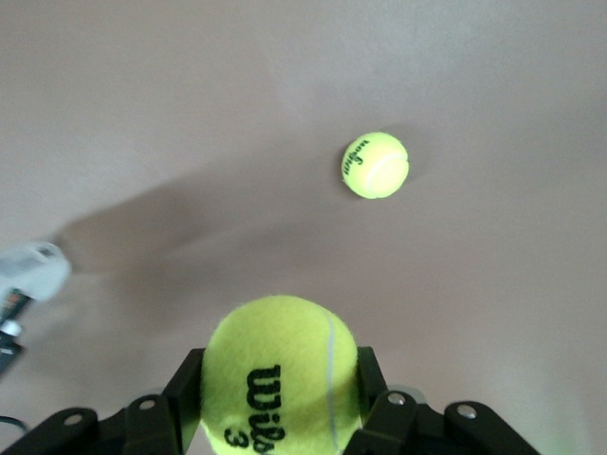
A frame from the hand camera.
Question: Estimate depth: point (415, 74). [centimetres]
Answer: About 38.0 cm from the camera.

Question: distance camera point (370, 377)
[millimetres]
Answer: Estimated at 128 mm.

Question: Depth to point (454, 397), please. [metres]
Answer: Roughly 0.515 m from the viewpoint.

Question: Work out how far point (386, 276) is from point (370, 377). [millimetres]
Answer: Somewhere around 341 mm.

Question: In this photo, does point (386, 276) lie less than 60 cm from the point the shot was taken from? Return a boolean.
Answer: True

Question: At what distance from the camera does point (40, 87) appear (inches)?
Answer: 16.3 in or so.

